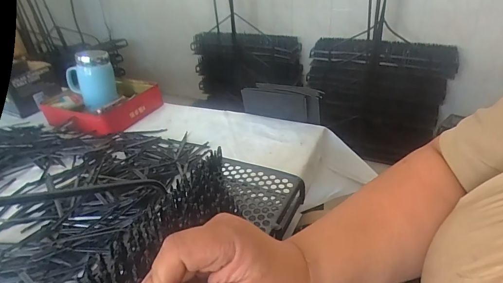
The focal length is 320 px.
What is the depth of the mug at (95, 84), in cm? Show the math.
Edges: (83, 50), (99, 109)
Real size ≈ 15.9 cm
Size in the image = √((99 − 83)² + (109 − 50)²) = 61 px
Distance from the camera = focal length × real size ÷ size in the image = 320 × 15.9 ÷ 61 = 83.4 cm
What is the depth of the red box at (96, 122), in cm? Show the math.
Edges: (47, 121), (162, 96)
Real size ≈ 30.9 cm
Size in the image = √((162 − 47)² + (121 − 96)²) = 118 px
Distance from the camera = focal length × real size ÷ size in the image = 320 × 30.9 ÷ 118 = 83.8 cm
